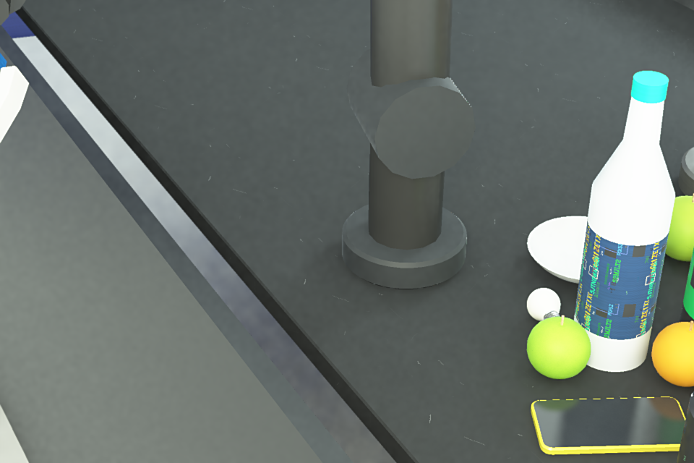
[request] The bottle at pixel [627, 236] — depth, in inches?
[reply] 44.3 in
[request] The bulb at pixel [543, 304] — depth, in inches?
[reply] 49.5 in
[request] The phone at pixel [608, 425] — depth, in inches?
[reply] 44.7 in
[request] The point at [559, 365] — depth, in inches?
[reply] 46.1 in
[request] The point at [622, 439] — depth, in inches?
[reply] 44.1 in
